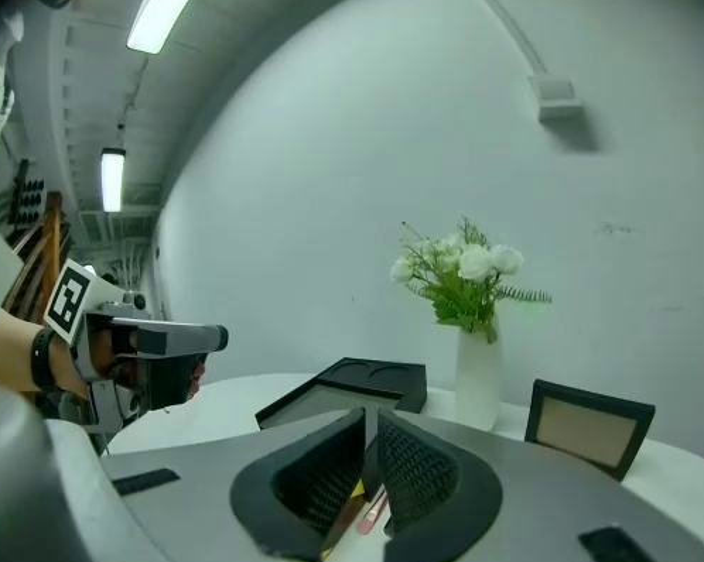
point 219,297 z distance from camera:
108.5 cm
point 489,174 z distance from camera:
34.8 cm
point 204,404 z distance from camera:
46.5 cm
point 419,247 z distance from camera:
26.9 cm
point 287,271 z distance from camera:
70.4 cm
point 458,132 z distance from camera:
37.4 cm
